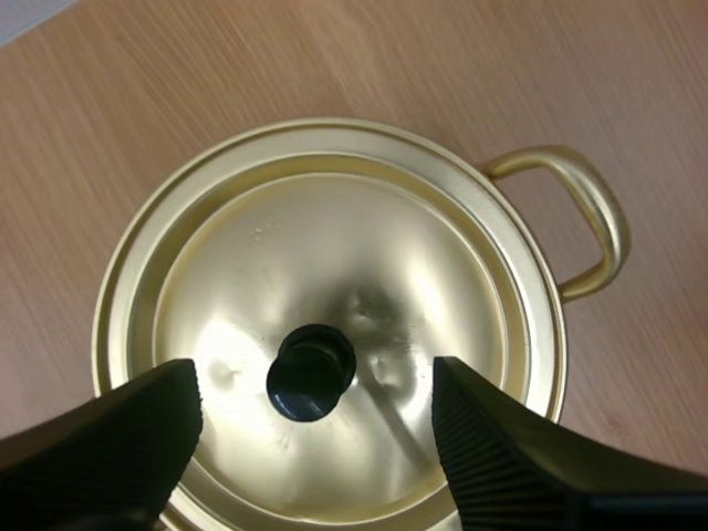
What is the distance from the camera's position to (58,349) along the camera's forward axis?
0.231 metres

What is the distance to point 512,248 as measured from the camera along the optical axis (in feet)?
0.486

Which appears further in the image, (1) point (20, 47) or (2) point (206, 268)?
(1) point (20, 47)

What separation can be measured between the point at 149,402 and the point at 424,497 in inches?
4.22

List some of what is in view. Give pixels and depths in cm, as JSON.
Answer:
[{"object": "round black knob", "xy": [312, 373], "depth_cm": 12.5}, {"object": "matching pot", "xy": [607, 221], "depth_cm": 12.7}]

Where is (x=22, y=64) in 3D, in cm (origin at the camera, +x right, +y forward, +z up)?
(-17.7, 22.3, 10.5)

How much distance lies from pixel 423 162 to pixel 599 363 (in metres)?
0.146

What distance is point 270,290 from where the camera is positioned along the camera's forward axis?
0.508ft

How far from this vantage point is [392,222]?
15.3 centimetres

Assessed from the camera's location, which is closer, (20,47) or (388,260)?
(388,260)

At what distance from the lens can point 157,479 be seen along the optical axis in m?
0.094

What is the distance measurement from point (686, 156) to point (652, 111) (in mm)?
28

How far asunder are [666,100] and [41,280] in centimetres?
33.3

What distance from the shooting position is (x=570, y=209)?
21.2 centimetres

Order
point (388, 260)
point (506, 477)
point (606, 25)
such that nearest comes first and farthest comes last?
point (506, 477)
point (388, 260)
point (606, 25)

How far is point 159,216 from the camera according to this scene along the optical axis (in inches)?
5.97

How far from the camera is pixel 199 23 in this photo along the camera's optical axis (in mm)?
216

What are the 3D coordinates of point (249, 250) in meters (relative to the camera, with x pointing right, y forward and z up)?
(-0.041, 0.156, 0.005)
